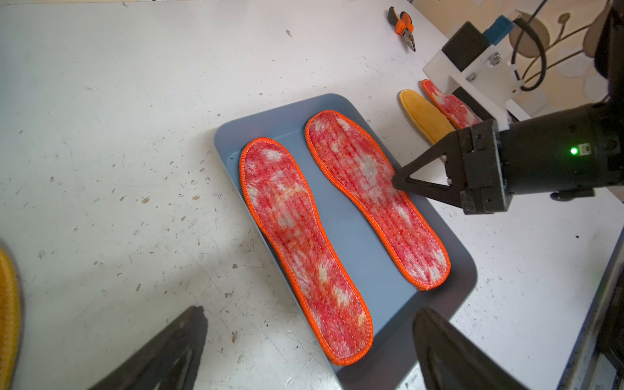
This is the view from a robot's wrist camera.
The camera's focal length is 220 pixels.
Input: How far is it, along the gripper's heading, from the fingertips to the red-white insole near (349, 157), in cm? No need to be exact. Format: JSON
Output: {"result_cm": 21}
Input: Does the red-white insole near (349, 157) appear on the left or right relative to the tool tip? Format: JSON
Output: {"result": "right"}
